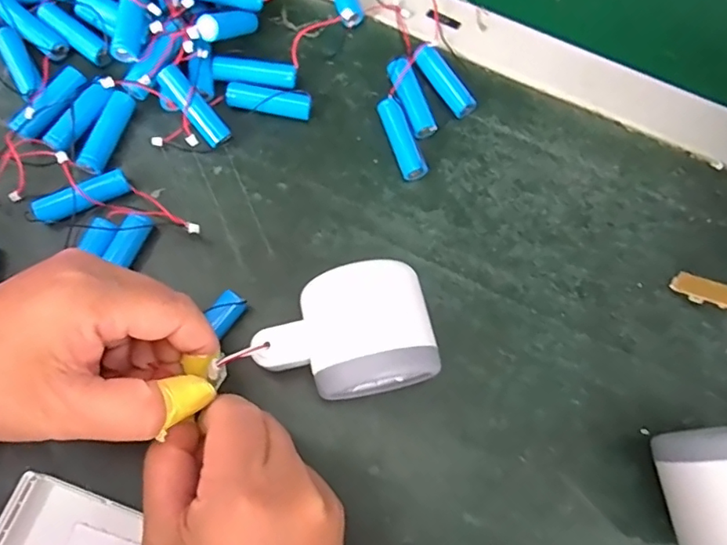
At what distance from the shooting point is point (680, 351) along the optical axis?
30.0cm

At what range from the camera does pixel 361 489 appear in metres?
0.265

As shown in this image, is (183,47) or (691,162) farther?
(691,162)

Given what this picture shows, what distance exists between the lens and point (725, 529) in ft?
0.762

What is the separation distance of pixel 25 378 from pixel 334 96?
232 millimetres

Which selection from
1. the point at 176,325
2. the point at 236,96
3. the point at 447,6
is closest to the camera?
the point at 176,325

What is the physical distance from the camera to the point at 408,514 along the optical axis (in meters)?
0.263

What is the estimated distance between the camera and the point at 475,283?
0.303 m

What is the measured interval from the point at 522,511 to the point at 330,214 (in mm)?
185

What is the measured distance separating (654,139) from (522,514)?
9.42 inches

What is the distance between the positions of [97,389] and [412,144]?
0.701 ft

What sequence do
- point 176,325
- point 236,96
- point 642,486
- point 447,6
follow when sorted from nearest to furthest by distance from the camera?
point 176,325, point 642,486, point 236,96, point 447,6

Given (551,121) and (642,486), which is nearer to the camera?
(642,486)

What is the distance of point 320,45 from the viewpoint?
34.6 centimetres

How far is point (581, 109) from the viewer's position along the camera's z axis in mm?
346

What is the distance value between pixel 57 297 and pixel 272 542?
118 millimetres

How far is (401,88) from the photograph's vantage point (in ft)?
1.058

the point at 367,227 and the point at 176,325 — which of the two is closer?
the point at 176,325

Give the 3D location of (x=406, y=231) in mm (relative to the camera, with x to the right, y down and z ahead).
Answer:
(25, -24, 310)

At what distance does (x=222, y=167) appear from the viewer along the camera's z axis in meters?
0.312

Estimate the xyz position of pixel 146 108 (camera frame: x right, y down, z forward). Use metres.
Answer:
(-0.129, -0.097, 0.312)

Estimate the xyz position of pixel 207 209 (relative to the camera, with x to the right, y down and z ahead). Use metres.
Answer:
(-0.089, -0.036, 0.303)

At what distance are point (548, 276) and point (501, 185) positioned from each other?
6.1 cm
